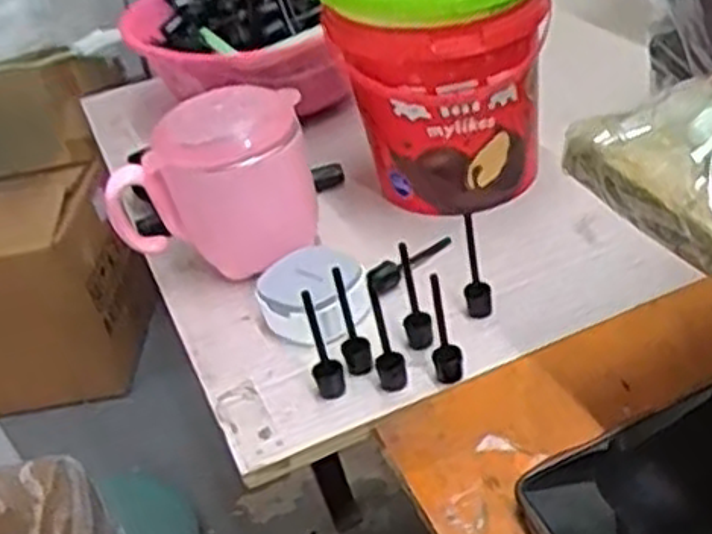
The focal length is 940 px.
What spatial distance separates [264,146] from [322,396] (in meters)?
0.14

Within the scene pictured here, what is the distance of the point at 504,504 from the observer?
1.313 ft

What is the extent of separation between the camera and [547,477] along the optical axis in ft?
1.27

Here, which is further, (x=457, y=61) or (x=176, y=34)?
(x=176, y=34)

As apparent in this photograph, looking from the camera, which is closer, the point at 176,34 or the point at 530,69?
the point at 530,69

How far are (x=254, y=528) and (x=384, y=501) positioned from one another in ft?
0.63

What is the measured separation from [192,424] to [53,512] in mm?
684

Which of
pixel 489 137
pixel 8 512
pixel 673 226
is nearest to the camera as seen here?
pixel 673 226

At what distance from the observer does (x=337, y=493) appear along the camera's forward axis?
1256mm

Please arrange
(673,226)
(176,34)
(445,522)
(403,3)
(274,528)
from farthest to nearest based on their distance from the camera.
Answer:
(274,528), (176,34), (403,3), (445,522), (673,226)

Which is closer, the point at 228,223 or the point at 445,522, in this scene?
the point at 445,522

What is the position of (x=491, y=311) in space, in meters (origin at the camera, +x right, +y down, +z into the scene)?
(0.075, 0.025, 0.515)

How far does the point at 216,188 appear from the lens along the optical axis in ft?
1.80

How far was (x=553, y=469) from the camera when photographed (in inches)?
15.33

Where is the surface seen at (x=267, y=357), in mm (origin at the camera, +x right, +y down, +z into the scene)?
(-46, 49, 526)

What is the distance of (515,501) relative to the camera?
0.40 meters

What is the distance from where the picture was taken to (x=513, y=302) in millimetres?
526

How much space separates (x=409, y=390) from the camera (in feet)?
1.57

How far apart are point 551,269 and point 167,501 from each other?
98.7cm

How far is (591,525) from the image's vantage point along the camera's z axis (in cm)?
35.6

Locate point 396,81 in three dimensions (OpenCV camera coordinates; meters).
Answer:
(0.025, -0.106, 0.548)

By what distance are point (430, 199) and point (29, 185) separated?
1.25 m

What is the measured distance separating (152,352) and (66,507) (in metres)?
0.74
